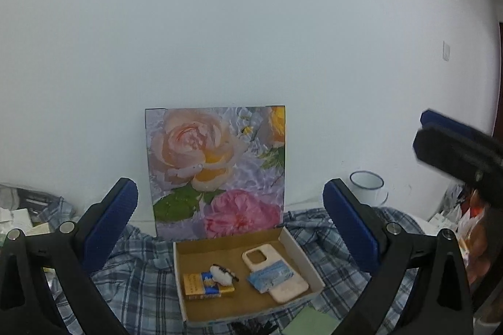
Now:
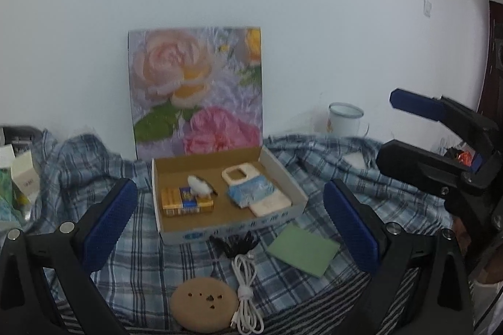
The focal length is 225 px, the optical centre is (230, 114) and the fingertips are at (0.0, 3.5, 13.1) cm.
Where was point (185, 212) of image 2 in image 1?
[207, 297]
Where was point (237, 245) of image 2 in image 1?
[257, 332]
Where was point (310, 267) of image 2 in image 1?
out of view
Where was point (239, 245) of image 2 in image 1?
[259, 332]
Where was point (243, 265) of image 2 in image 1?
out of view
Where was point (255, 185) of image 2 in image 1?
[275, 273]
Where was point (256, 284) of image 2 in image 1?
out of view
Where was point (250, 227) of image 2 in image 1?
[269, 312]
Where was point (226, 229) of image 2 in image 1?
[247, 317]
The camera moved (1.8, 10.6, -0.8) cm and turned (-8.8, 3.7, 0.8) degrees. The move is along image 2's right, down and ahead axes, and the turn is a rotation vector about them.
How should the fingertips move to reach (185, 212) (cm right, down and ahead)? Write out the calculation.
Same point in image 1: (207, 297)
Lens distortion: too large to triangulate
Depth ≈ 33.7 cm
Right of the camera ≈ -7.4 cm
Down from the camera ≈ 16.0 cm
From the fingertips = (right, down, depth) − fingertips = (-7.4, 16.0, 33.7) − (0.0, 3.5, 13.1) = (-7.4, 12.5, 20.6) cm
Between the fingers? no
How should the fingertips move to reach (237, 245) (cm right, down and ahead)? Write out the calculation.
Same point in image 1: (257, 332)
Lens distortion: too large to triangulate
Depth ≈ 26.3 cm
Right of the camera ≈ 0.9 cm
Down from the camera ≈ 17.5 cm
From the fingertips = (right, down, depth) − fingertips = (0.9, 17.5, 26.3) − (0.0, 3.5, 13.1) = (0.9, 14.0, 13.2) cm
Between the fingers? no
